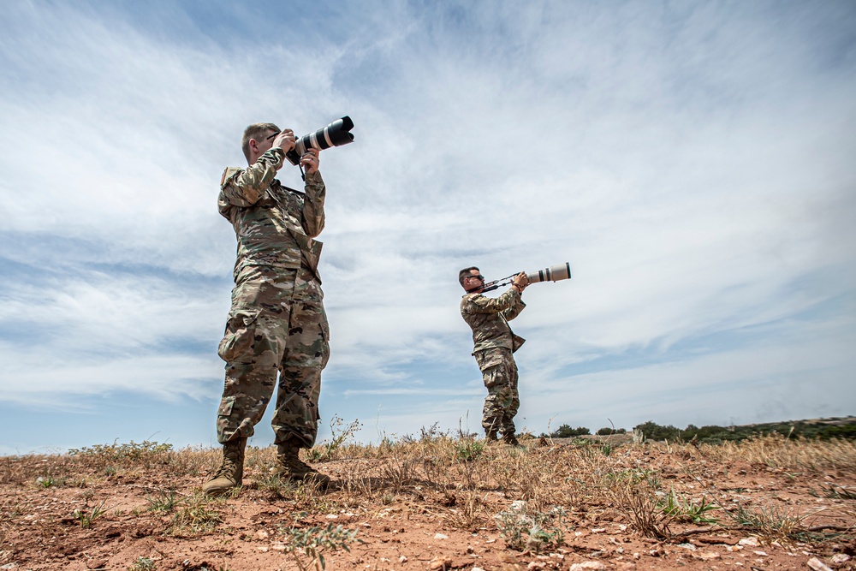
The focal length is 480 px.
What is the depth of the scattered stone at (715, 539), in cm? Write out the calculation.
Endpoints: (697, 539), (738, 541)
Real span: about 18.8 cm
Span in pixels = sqrt((738 - 697)^2 + (541 - 539)^2) = 41 px
Depth = focal length * real span / span in pixels = 480 * 18.8 / 41 = 220.1 cm
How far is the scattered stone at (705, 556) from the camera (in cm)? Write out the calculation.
Endpoints: (692, 557), (720, 555)
Real span: about 11.8 cm
Span in pixels = sqrt((720 - 692)^2 + (557 - 555)^2) = 28 px
Depth = focal length * real span / span in pixels = 480 * 11.8 / 28 = 202.3 cm
